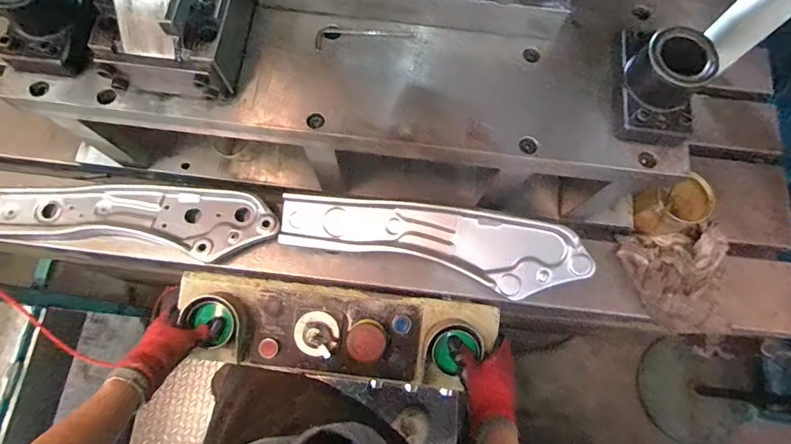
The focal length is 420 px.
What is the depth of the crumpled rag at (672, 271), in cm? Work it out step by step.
Opposite edges: (615, 252), (727, 251)
True size ≈ 17.4 cm
Apparent size = sqrt((727 - 615)^2 + (252 - 251)^2) = 112 px
Depth = focal length * true size / apparent size = 420 * 17.4 / 112 = 65.2 cm
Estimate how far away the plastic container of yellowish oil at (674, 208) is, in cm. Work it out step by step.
Opposite edges: (633, 223), (713, 193)
True size ≈ 13.2 cm
Apparent size = sqrt((713 - 633)^2 + (223 - 193)^2) = 85 px
Depth = focal length * true size / apparent size = 420 * 13.2 / 85 = 65.2 cm
